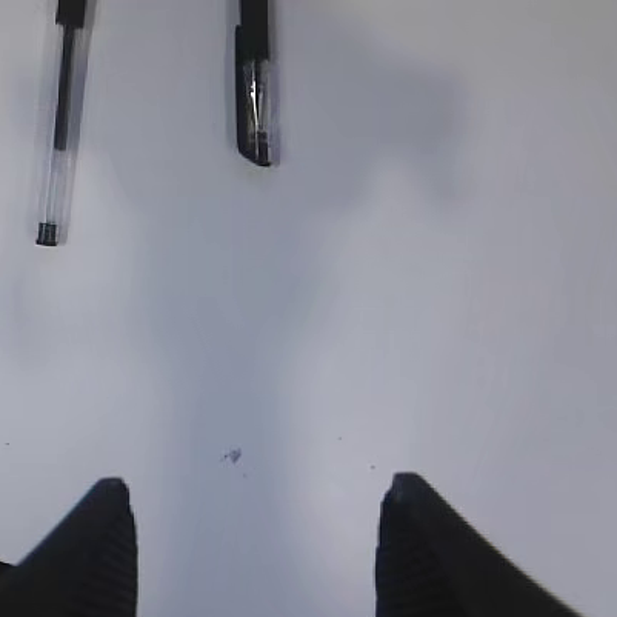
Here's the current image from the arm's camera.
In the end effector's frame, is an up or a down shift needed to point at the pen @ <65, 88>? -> up
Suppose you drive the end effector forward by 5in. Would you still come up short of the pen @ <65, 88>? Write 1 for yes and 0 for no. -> 1
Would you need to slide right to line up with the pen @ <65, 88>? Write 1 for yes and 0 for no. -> 0
